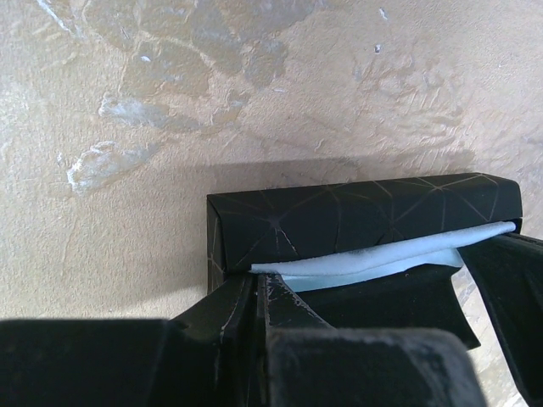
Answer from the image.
1. Give me the range from the camera to the spot at pixel x=506, y=25.
A. 165 mm B. 104 mm
A
2. In this picture, how far from the camera is the spot at pixel x=379, y=290?
A. 166 mm B. 92 mm
A
3. Could you tell me how far apart the spot at pixel x=459, y=152 and the spot at pixel x=411, y=194 really are?
A. 101 mm B. 61 mm C. 37 mm
B
4. Compare the depth of the spot at pixel x=411, y=194 and the spot at pixel x=489, y=365. Which is farther?
A. the spot at pixel x=489, y=365 B. the spot at pixel x=411, y=194
A
5. Looking at this photo, what's the depth of the spot at pixel x=303, y=146?
A. 308 mm B. 143 mm
B
6. I'm trying to figure out if the spot at pixel x=459, y=152 or the spot at pixel x=34, y=251 is closer to the camera. Which?
A. the spot at pixel x=459, y=152 B. the spot at pixel x=34, y=251
B
7. dist the spot at pixel x=506, y=25 to the spot at pixel x=303, y=146?
A. 76 mm B. 47 mm C. 125 mm D. 28 mm
C
8. Could you tell me how far apart the spot at pixel x=34, y=251 and the spot at pixel x=379, y=290 really are?
A. 149 mm B. 296 mm
A
